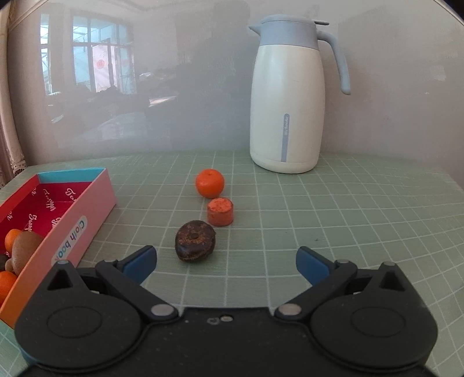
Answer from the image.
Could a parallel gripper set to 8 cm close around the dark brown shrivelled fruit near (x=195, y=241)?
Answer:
Yep
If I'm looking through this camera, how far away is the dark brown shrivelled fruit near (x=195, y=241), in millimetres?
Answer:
199 mm
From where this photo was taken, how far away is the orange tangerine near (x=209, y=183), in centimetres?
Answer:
27.9 cm
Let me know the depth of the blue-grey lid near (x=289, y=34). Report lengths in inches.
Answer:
9.6 in
